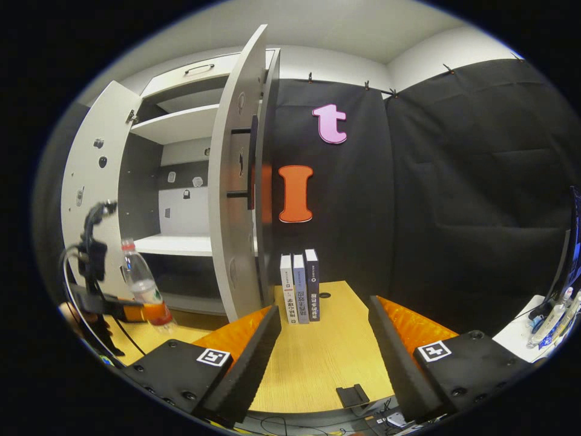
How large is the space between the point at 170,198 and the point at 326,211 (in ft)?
2.42

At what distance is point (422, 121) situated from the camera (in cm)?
57.9

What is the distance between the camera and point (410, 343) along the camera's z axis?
0.184 feet

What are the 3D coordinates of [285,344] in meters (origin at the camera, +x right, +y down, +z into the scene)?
(-0.033, 0.406, 0.400)

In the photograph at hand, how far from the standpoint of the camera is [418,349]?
0.152ft

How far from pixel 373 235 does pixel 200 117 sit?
97.1 centimetres

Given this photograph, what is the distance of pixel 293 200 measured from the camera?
0.85 meters

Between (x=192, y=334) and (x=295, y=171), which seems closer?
(x=192, y=334)

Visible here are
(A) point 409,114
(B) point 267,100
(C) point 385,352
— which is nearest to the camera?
(C) point 385,352

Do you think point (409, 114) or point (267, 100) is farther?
point (409, 114)

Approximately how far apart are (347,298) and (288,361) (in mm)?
427

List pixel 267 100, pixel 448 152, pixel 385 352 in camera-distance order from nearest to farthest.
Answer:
pixel 385 352
pixel 267 100
pixel 448 152

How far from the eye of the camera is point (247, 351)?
2.76 inches

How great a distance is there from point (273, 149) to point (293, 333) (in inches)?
33.61

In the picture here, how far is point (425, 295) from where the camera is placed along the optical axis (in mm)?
622

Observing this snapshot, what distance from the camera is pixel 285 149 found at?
0.82 metres

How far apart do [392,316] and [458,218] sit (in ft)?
2.42

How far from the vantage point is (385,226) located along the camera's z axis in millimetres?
853

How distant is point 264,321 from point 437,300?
0.89 m

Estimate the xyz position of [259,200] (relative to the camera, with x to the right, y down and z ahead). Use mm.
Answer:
(-64, -42, 370)

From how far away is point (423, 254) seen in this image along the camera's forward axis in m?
0.67

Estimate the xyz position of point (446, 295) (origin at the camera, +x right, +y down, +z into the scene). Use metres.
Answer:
(0.690, 0.390, 0.511)
